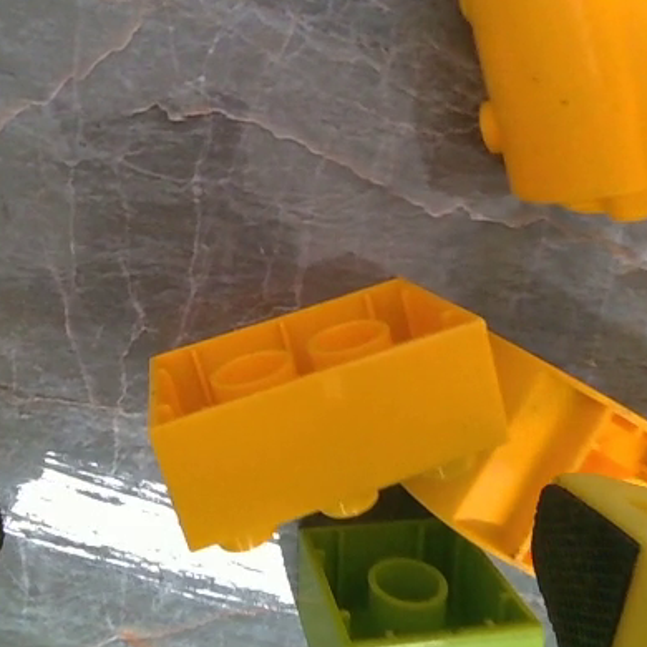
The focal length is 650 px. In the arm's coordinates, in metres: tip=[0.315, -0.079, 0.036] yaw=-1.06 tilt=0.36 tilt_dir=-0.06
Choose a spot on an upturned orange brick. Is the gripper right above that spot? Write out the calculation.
Upturned orange brick: pixel (325, 418)
Where the gripper would land: (267, 503)
Error right in the picture: about 0.007 m
Error up in the picture: about 0.014 m
Picture right, in the arm's axes = (cos(yaw), sin(yaw)) = (cos(-1.06), sin(-1.06)) = (0.489, -0.872)
Picture up, in the arm's axes = (-sin(yaw), cos(yaw)) = (0.872, 0.489)
Move = error right * picture right + error up * picture up = 0.007 * (0.489, -0.872) + 0.014 * (0.872, 0.489) = (0.016, 0.001) m
New position = tip + move = (0.315, -0.079) + (0.016, 0.001) = (0.331, -0.078) m
Distance to move = sqrt(0.016^2 + 0.001^2) = 0.016 m
Lined up (within 0.02 m)? 0.016 < 0.02, so yes
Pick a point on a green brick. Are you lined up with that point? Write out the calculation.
Green brick: pixel (408, 593)
Where the gripper would land: (267, 503)
Error right in the picture: about 0.028 m
Error up in the picture: about -0.028 m
Picture right, in the arm's axes = (cos(yaw), sin(yaw)) = (cos(-1.06), sin(-1.06)) = (0.489, -0.872)
Picture up, in the arm's axes = (-sin(yaw), cos(yaw)) = (0.872, 0.489)
Move = error right * picture right + error up * picture up = 0.028 * (0.489, -0.872) + (-0.028) * (0.872, 0.489) = (-0.011, -0.038) m
New position = tip + move = (0.315, -0.079) + (-0.011, -0.038) = (0.304, -0.117) m
Distance to move = sqrt((-0.011)^2 + (-0.038)^2) = 0.040 m
Lined up (within 0.02 m)? 0.040 >= 0.02, so no
